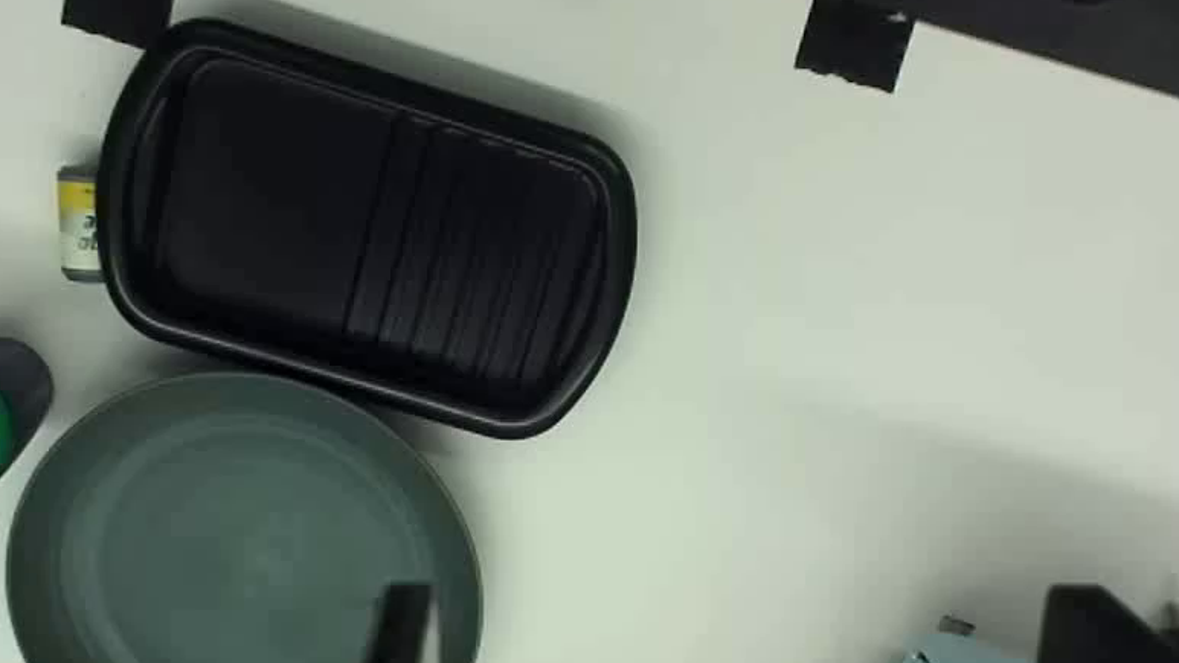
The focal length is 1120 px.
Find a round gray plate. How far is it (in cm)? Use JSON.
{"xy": [231, 508], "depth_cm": 61.3}
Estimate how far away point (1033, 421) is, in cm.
60.2
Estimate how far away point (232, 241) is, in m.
0.56
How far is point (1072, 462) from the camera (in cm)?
61.0
